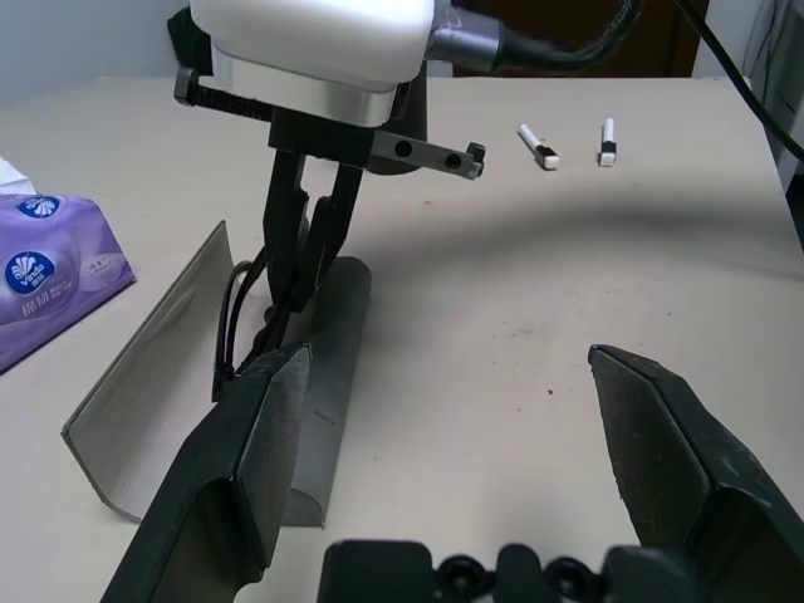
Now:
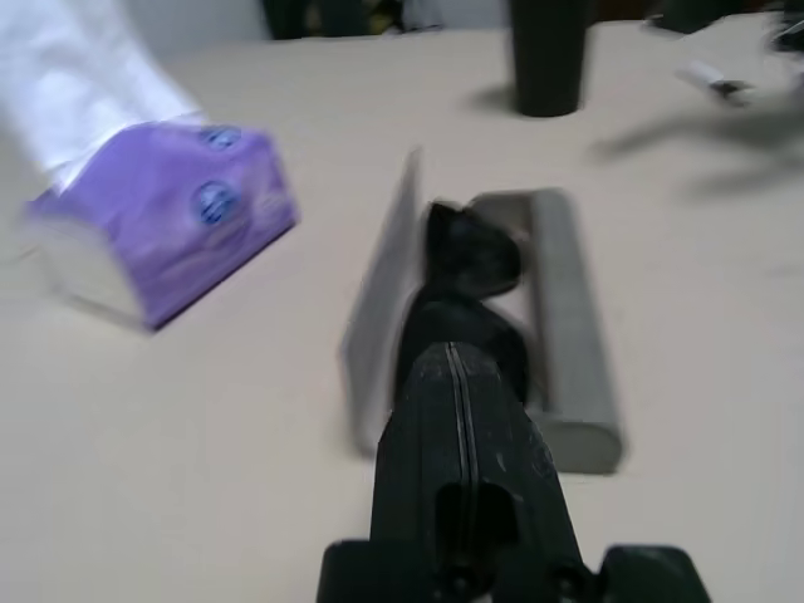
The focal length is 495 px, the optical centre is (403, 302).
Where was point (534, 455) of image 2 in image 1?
on the gripper
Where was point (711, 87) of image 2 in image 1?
[536, 149]
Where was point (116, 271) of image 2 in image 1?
out of view
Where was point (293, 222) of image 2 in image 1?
[133, 279]
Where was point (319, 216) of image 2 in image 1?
[158, 274]
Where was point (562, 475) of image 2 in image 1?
[286, 531]
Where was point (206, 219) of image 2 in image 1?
[20, 289]
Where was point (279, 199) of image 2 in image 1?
[114, 258]
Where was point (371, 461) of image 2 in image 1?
[129, 526]
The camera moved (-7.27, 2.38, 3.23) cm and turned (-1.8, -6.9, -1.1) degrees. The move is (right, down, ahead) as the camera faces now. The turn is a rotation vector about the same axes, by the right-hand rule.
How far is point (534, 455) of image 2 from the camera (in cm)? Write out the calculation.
Match in image 1: it moves with the camera, so can't triangulate
Estimated depth ≈ 8.6 cm
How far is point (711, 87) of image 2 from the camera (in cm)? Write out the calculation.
Match in image 1: (536, 149)
Lens distortion: small
Without the rotation = (536, 149) rotated by (1.8, 6.9, 1.1) degrees = (607, 128)
Shift in x = 607 - 711 = -104 px
Pixels from centre = 607 - 403 = 204 px
Depth = (focal length × move right - pixels from centre × move ahead) / shift = (495 × (-7.27) - 204 × 3.23) / (-104) = (-3598.65 - 658.92) / (-104) = -4257.57 / (-104) = 40.9 cm
